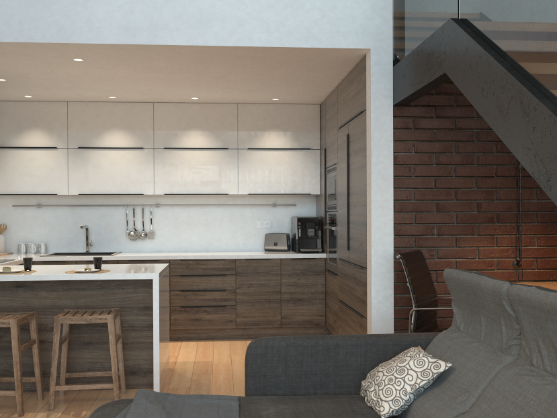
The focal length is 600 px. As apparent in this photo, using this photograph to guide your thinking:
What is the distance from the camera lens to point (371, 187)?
165 inches

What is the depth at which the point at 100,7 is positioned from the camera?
4.01 metres

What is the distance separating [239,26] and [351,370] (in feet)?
8.09

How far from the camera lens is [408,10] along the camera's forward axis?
3.99 metres

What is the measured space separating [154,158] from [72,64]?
1695 millimetres

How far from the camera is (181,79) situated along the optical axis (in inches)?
200

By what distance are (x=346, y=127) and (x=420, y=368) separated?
2.82 m

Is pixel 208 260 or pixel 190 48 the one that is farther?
pixel 208 260

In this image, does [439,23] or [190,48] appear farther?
[190,48]

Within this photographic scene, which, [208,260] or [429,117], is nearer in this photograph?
[429,117]

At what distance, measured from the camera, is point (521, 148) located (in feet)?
7.95

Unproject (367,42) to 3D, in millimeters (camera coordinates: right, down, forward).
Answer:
(624, -1161, 4193)

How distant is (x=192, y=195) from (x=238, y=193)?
0.47 meters

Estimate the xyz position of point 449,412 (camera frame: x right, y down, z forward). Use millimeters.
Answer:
(642, 768, 2242)

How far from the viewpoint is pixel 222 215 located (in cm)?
647

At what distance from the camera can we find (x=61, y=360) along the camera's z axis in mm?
4056

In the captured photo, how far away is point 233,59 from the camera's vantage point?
4.45 m

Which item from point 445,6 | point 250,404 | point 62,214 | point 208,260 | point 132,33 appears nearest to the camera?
point 250,404

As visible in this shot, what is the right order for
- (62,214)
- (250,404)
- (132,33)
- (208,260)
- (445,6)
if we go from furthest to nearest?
(62,214) → (208,260) → (132,33) → (445,6) → (250,404)

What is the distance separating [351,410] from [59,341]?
6.98 ft

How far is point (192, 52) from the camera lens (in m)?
4.26

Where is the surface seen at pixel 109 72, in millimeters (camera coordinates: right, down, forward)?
(-1374, -1103, 4830)

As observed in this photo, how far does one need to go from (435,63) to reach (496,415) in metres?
2.05
